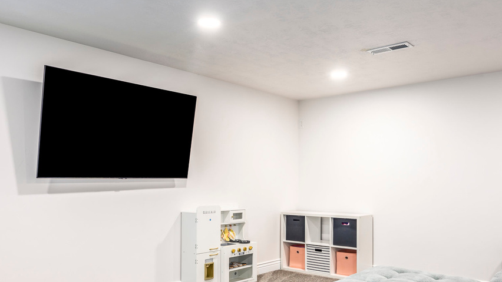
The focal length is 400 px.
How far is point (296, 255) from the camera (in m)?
5.797
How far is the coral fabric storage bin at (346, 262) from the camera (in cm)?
531.8
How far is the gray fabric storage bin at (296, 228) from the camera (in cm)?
580.9
